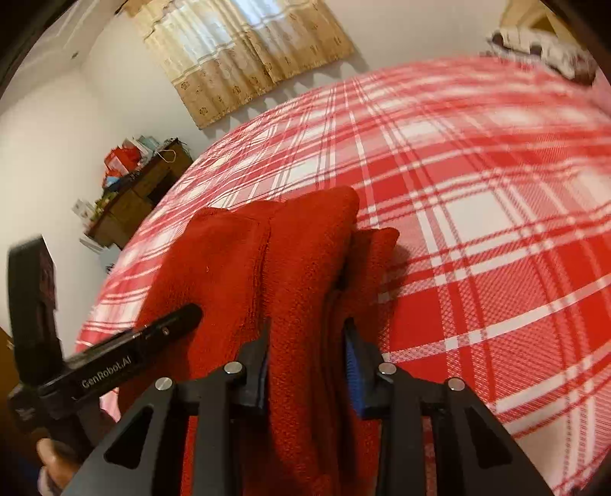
depth reading for the spot at pixel column 412, row 137 = 228 millimetres
distance between the spot at pixel column 412, row 137 and the spot at pixel column 301, row 103 = 614 millimetres
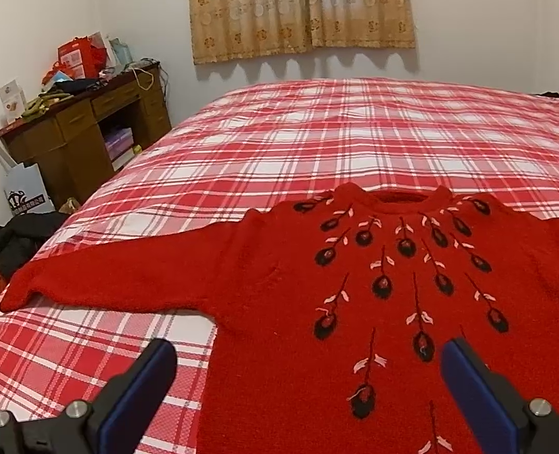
depth reading for the bed near column 368, row 145 = 571 millimetres
distance between the bed near column 368, row 145 and the spot at pixel column 289, row 138 = 170 millimetres
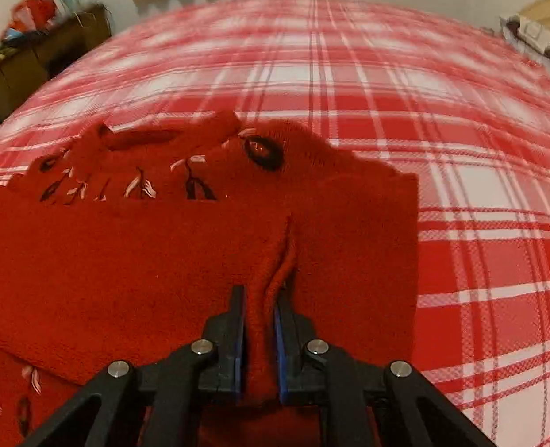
depth reading for the red-and-white plaid bedspread near column 476, row 166 = 176 millimetres
distance between the red knitted embroidered sweater near column 148, row 254 and the red-and-white plaid bedspread near column 476, row 166 = 247 millimetres
